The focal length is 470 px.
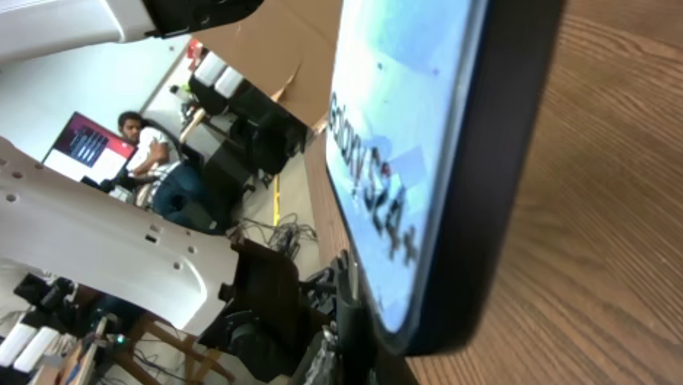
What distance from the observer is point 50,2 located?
8.24 inches

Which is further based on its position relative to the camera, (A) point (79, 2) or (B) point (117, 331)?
(B) point (117, 331)

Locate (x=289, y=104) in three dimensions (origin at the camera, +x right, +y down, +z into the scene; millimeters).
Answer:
(-101, -174, 935)

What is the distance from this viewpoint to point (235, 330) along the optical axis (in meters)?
0.370

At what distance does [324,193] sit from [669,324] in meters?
0.545

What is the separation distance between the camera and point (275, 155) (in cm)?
452.2

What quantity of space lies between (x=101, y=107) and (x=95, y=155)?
1529mm

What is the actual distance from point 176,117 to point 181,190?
4.024 feet

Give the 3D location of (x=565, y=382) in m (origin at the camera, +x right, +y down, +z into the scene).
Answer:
(0.144, 0.122, 0.295)

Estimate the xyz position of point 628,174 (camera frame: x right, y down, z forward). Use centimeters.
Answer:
(21.3, -1.3, 33.6)

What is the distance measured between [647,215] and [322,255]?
418mm

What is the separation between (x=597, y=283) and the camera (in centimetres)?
31.2

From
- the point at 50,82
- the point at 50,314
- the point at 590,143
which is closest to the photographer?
the point at 590,143

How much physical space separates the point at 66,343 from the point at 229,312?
1836 mm

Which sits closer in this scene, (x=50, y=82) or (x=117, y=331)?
(x=117, y=331)

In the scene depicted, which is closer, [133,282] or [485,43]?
[485,43]

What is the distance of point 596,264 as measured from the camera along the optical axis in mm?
320

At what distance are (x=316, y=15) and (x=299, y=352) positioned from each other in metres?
0.642

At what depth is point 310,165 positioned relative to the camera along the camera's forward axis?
88.1cm

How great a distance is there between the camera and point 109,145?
304.4 cm

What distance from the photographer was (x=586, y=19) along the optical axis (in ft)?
1.533

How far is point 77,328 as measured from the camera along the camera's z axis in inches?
72.12

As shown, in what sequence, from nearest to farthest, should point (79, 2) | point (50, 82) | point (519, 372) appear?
point (79, 2)
point (519, 372)
point (50, 82)
